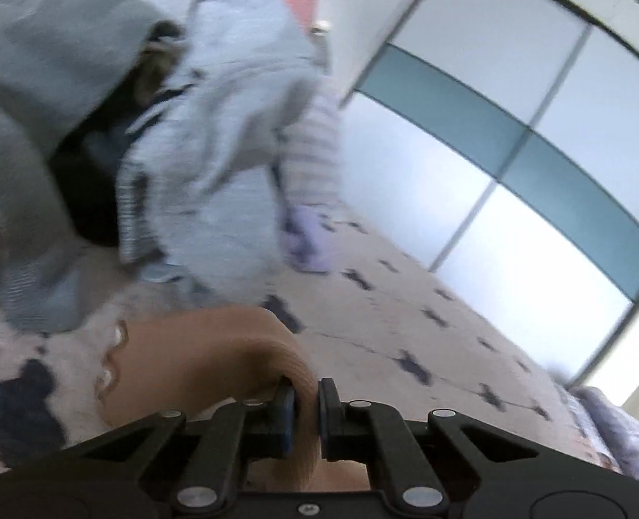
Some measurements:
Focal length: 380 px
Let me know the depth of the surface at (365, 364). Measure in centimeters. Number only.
42

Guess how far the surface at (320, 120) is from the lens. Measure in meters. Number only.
0.82

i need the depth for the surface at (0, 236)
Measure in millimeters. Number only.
139

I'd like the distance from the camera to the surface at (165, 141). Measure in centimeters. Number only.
20

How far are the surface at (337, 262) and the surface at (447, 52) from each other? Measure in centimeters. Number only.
144

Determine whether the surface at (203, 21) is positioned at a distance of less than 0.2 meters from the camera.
No.

